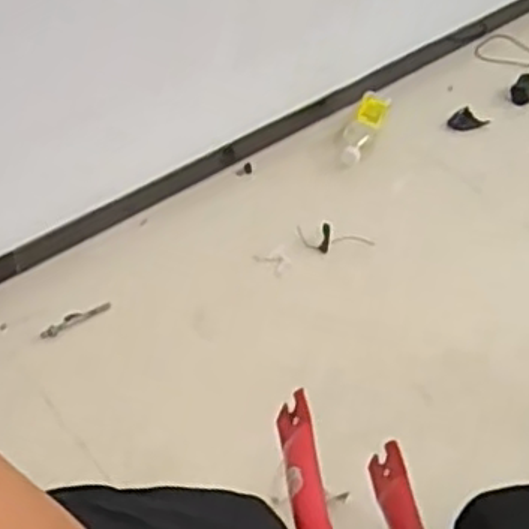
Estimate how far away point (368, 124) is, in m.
1.456
